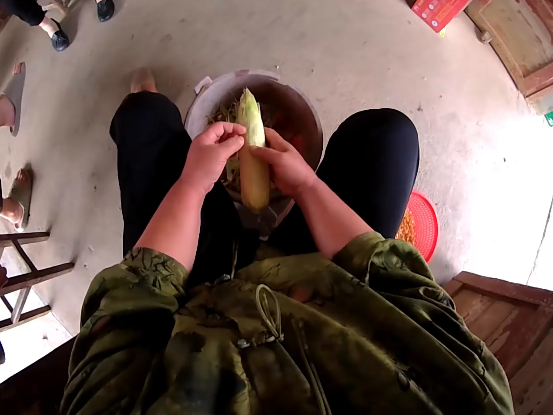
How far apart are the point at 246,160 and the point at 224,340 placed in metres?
0.324

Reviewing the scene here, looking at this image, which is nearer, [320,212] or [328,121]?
[320,212]

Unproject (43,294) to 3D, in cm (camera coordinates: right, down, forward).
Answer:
(-96.4, 40.9, 77.0)

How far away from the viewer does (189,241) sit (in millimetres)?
389

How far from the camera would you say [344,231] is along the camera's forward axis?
0.409 metres

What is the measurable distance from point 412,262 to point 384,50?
106.0 cm

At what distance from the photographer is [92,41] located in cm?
82.5

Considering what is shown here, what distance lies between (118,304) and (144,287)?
51 mm

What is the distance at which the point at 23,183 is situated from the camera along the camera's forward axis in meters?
0.754

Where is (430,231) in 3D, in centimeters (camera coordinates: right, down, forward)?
(58.5, 10.2, 89.5)

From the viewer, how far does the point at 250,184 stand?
478 mm

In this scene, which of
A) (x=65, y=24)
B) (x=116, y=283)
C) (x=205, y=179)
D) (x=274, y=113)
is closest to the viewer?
(x=116, y=283)

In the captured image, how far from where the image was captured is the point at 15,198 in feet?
2.370

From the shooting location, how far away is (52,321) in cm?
76.9

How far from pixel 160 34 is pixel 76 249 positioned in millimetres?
936

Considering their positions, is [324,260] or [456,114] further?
[456,114]

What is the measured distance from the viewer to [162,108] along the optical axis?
45.1 centimetres

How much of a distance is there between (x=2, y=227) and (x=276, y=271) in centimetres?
128.9

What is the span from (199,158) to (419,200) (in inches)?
32.81

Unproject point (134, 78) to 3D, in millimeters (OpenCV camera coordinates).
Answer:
(-521, -469, 806)

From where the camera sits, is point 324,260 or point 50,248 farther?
point 50,248

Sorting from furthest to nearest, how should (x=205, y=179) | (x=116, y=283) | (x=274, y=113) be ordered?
(x=274, y=113) > (x=205, y=179) > (x=116, y=283)

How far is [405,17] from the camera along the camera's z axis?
41.21 inches
